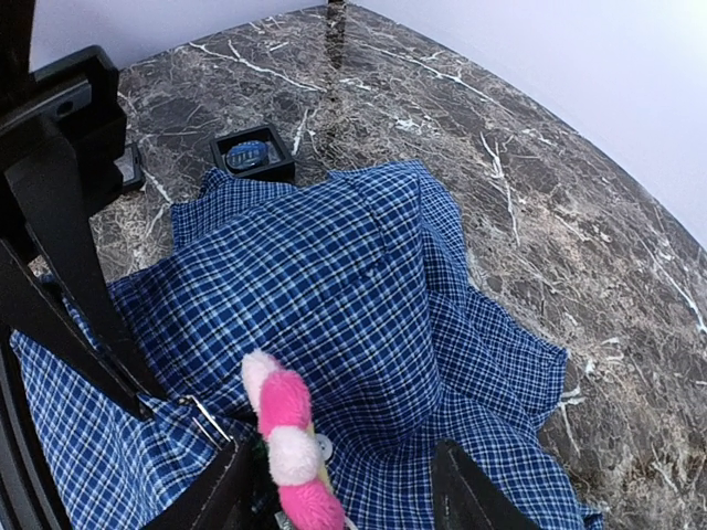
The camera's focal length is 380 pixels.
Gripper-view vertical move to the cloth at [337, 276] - Up
